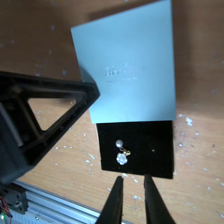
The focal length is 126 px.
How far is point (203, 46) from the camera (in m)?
0.125
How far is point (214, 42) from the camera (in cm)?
12.2
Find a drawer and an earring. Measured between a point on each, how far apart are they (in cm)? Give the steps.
Drawer: at (155, 135), depth ≈ 12.8 cm
Earring: at (123, 155), depth ≈ 14.3 cm
Offset in the image plane ≈ 4.0 cm
Depth offset = 14.3 - 12.8 = 1.5 cm
Distance = √(offset in the image plane² + depth offset²) = √(4.0² + 1.5²) = 4.3 cm
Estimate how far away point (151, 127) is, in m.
0.126
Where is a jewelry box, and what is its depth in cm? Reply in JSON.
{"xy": [124, 49], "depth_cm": 11.1}
